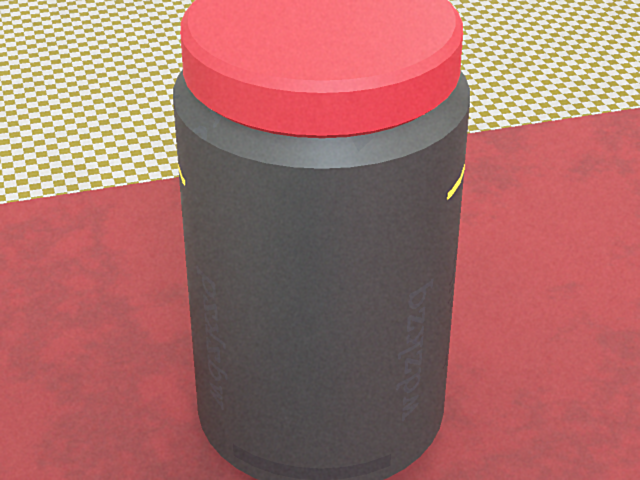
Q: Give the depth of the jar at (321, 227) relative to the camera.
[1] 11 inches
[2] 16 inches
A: 1
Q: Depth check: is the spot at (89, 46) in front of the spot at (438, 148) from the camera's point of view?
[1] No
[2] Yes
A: 1
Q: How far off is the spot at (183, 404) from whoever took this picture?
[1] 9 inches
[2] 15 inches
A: 2
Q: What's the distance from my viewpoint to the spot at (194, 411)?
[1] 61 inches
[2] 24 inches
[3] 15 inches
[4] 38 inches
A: 3
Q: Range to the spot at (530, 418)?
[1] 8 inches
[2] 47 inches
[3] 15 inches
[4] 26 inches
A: 3
